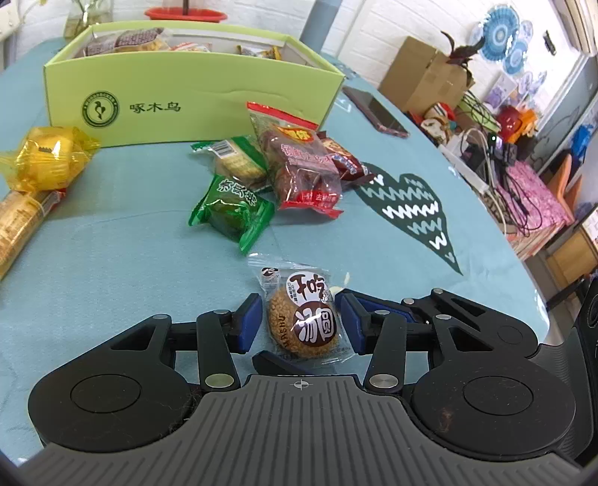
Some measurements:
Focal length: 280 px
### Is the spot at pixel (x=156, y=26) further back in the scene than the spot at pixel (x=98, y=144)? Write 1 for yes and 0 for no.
1

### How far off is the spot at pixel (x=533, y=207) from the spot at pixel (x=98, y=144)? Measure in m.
1.427 m

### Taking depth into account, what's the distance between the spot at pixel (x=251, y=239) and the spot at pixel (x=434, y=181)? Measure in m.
0.313 m

